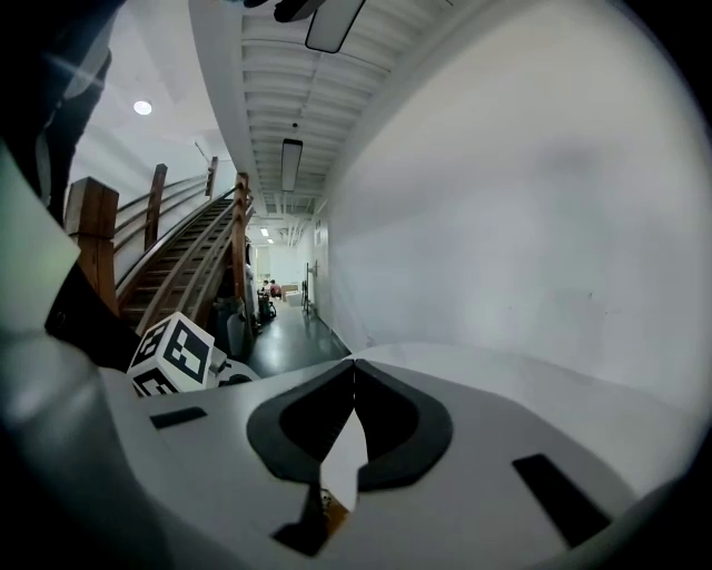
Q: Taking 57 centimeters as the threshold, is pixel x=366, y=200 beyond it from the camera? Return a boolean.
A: true
